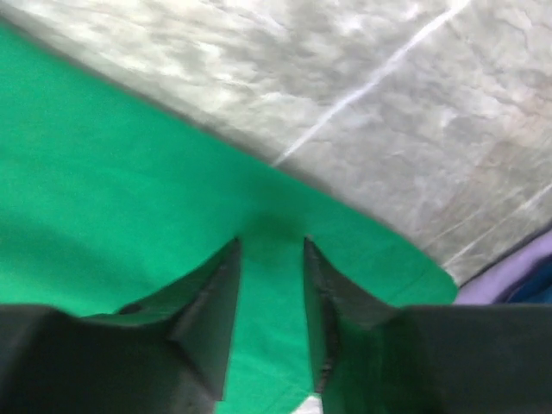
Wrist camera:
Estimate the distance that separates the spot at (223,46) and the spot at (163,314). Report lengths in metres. 0.085 m
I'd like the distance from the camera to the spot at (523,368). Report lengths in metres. 0.030 m
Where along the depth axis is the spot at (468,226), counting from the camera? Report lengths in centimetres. 17.6 cm
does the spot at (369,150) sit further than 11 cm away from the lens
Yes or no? Yes
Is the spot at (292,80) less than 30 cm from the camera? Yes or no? Yes
